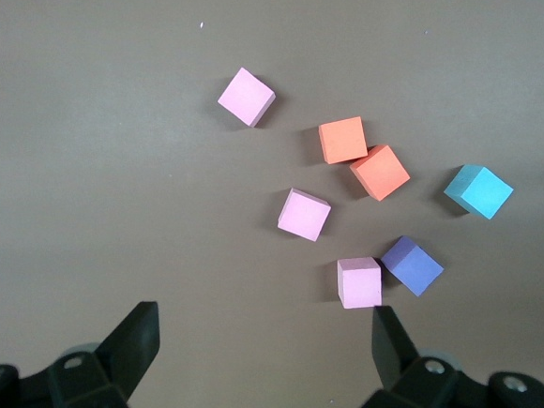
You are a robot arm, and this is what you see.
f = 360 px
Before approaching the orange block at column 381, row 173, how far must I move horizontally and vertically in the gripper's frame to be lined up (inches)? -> right 5.9 in and up 1.9 in
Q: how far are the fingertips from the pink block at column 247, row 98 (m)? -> 0.419 m
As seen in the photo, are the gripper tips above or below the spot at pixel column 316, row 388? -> above
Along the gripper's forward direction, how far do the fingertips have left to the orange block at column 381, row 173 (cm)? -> 39.2 cm
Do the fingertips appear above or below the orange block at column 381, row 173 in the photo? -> below
